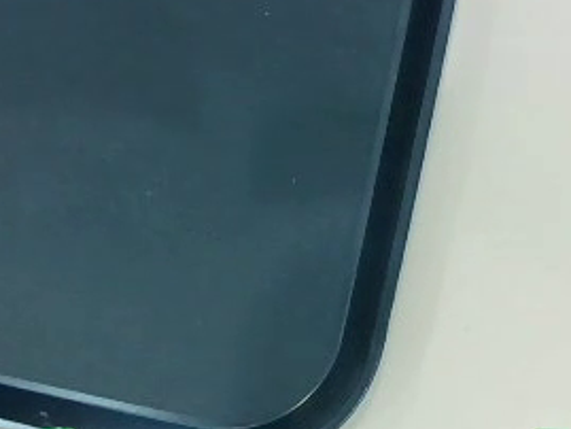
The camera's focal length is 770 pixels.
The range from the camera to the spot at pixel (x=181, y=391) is twenty-nine centimetres.
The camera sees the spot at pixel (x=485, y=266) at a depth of thirty centimetres.
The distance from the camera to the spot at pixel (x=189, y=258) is twenty-nine centimetres.
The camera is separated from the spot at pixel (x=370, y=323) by twenty-eight centimetres.
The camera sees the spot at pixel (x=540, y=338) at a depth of thirty centimetres.
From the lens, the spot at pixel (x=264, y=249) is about twenty-nine centimetres away.
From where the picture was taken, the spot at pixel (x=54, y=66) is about twenty-eight centimetres away.
